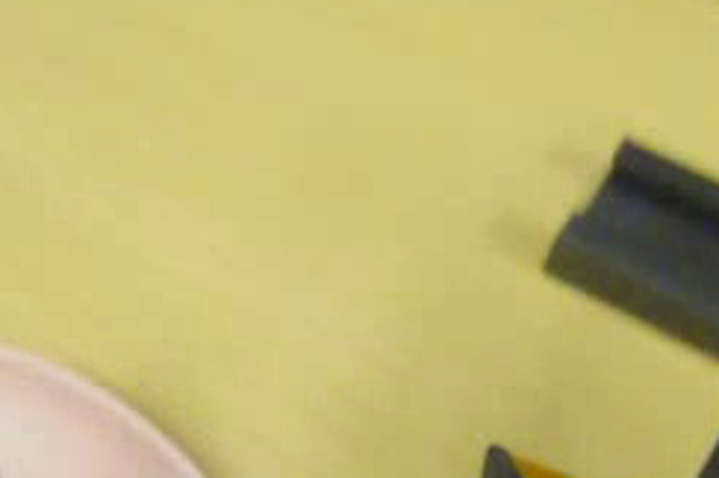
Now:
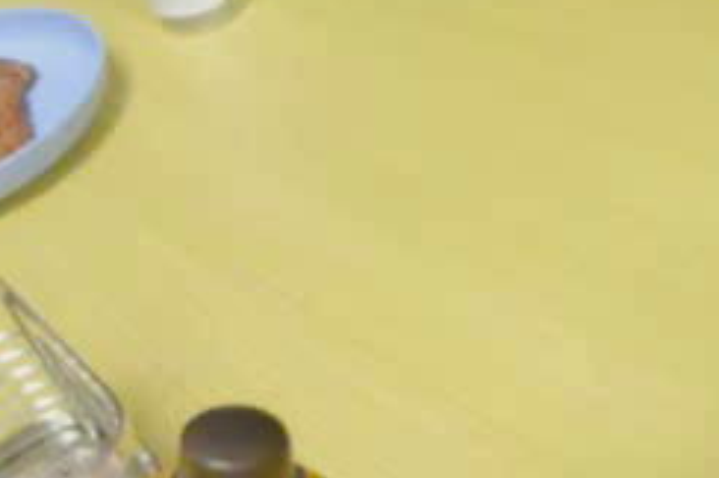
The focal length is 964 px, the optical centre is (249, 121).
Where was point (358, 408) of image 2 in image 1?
out of view
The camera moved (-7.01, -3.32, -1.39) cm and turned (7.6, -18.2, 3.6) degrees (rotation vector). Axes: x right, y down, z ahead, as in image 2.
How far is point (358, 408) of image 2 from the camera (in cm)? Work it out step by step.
Same point in image 1: out of view, so can't triangulate
Depth by eye ≈ 33.2 cm
